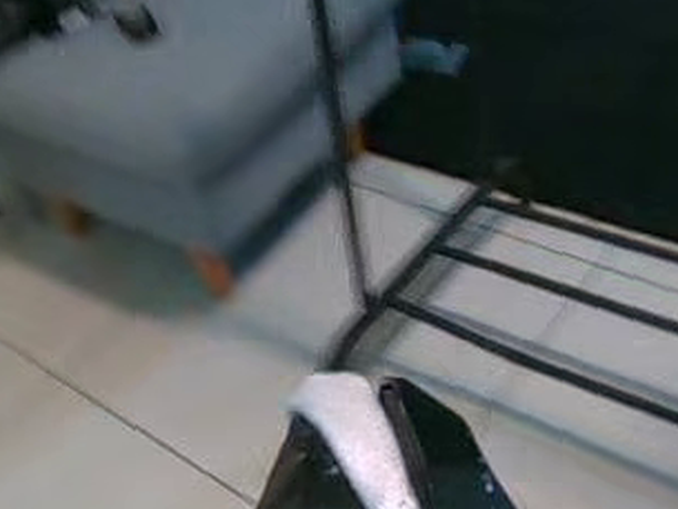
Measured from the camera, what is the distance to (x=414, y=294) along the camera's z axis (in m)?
1.125

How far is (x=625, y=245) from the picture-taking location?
1111 millimetres

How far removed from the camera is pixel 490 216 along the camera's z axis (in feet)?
3.997

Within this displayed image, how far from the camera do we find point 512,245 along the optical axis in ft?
3.852

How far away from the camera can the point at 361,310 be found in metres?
0.973

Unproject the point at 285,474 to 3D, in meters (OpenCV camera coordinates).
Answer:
(-0.005, 0.020, 0.079)

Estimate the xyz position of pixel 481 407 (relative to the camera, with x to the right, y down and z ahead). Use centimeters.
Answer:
(15.6, 17.0, 100.0)

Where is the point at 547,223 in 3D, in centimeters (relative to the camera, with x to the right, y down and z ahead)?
(26.7, -3.9, 118.0)

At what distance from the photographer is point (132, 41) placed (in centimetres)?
108.6

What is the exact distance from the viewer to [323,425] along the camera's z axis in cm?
7.8

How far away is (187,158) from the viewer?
3.160 feet

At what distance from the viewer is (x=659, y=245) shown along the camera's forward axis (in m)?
1.141
